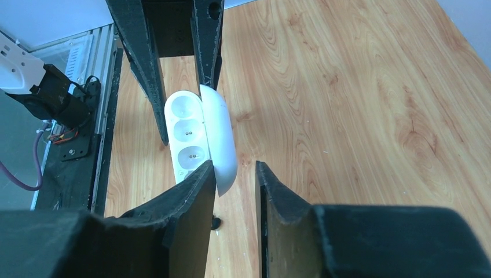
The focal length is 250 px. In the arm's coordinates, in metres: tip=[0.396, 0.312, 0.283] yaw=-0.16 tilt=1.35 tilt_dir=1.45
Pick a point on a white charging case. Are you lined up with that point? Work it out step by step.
White charging case: at (197, 117)
Where the gripper would land if lowered straight down: (233, 167)
Error right in the picture ~ -0.017 m
Error up in the picture ~ 0.023 m
Picture right, in the arm's axes = (cos(yaw), sin(yaw)) = (cos(-0.16), sin(-0.16)) = (0.987, -0.159)
Picture up, in the arm's axes = (-sin(yaw), cos(yaw)) = (0.159, 0.987)
Move = error right * picture right + error up * picture up = -0.017 * (0.987, -0.159) + 0.023 * (0.159, 0.987) = (-0.013, 0.025) m
New position = tip + move = (0.396, 0.312) + (-0.013, 0.025) = (0.383, 0.337) m
Length of the move = sqrt((-0.013)**2 + 0.025**2) = 0.028 m
Lined up (within 0.02 m)? 0.028 >= 0.02, so no
